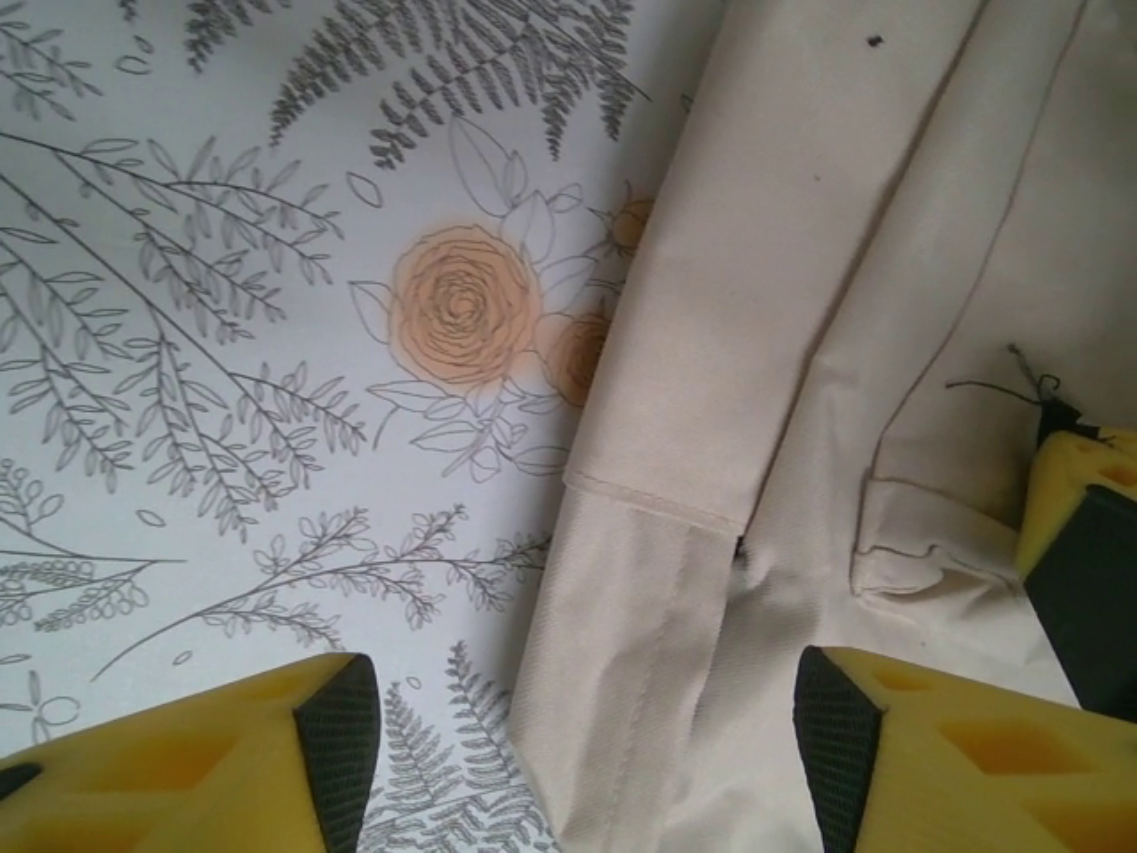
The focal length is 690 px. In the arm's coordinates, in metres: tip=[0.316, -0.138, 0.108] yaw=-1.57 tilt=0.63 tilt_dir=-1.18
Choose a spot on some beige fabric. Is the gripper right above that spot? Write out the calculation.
Beige fabric: at (885, 212)
Where the gripper would land: (372, 499)
Offset right in the image ≈ 0.125 m
Offset up in the image ≈ 0.068 m
Image right, in the arm's axes = (cos(yaw), sin(yaw)) = (cos(-1.57), sin(-1.57)) = (0.001, -1.000)
Image up, in the arm's axes = (-sin(yaw), cos(yaw)) = (1.000, 0.001)
Move = offset right · image right + offset up · image up = 0.125 · (0.001, -1.000) + 0.068 · (1.000, 0.001) = (0.068, -0.125) m
Target = tip + move = (0.316, -0.138) + (0.068, -0.125) = (0.384, -0.263) m
Distance to move = √(0.068² + (-0.125)²) = 0.142 m
Lined up (within 0.02 m)? 0.142 ≥ 0.02, so no
